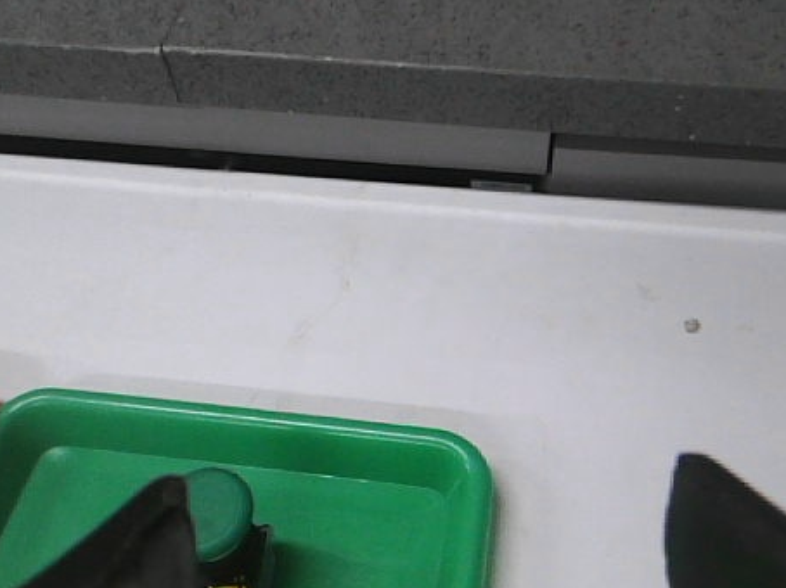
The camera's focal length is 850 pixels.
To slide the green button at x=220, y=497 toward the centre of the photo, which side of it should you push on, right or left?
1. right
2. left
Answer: 2.
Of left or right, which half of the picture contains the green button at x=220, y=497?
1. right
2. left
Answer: 2.
